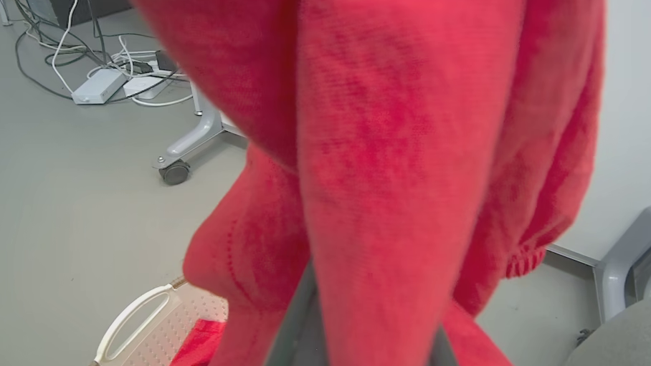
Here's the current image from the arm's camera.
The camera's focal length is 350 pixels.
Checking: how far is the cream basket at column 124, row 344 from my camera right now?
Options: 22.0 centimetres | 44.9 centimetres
44.9 centimetres
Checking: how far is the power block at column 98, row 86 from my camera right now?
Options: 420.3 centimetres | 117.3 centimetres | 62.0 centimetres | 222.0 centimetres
117.3 centimetres
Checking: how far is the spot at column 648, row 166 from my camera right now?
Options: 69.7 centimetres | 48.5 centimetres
48.5 centimetres
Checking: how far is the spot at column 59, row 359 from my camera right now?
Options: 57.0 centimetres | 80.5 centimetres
57.0 centimetres
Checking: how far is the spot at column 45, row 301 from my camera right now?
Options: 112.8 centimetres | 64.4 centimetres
64.4 centimetres
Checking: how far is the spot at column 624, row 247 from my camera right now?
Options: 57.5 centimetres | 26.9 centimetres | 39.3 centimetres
57.5 centimetres
